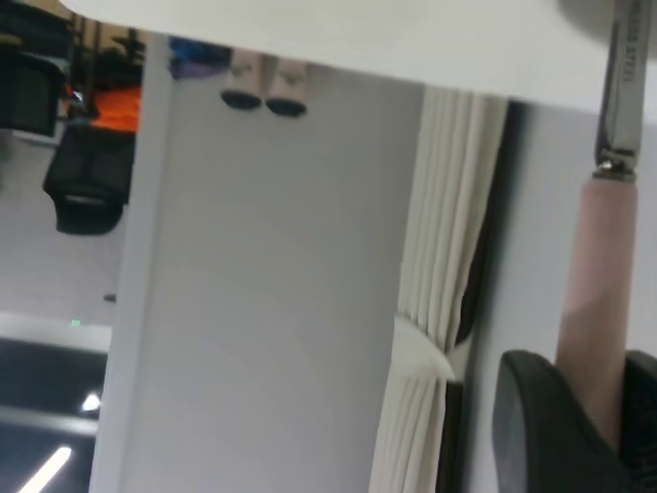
Input: Which has the larger depth value, the point at (x=5, y=309) or the point at (x=450, y=189)?
Output: The point at (x=5, y=309).
Input: how far between the point at (x=320, y=190) and the point at (x=450, y=189)
In centimeters, please. Say it as you would aloud.
Output: Thirty-two centimetres.
Input: How far from the camera would you say the point at (x=64, y=228) is, in centimeters? Say it as you would aloud.
Output: Three hundred sixteen centimetres.
Input: Would you say the point at (x=391, y=217) is behind the point at (x=515, y=290), depth-wise, from the camera's view?
Output: Yes.
Input: If you measured from the camera, would the point at (x=528, y=143) or the point at (x=320, y=190) be closer?
Output: The point at (x=528, y=143).
Input: How long would a straight line from the point at (x=5, y=309) to the point at (x=515, y=290) be, in centimeters? Say it as you would aloud.
Output: Three hundred ninety-five centimetres.
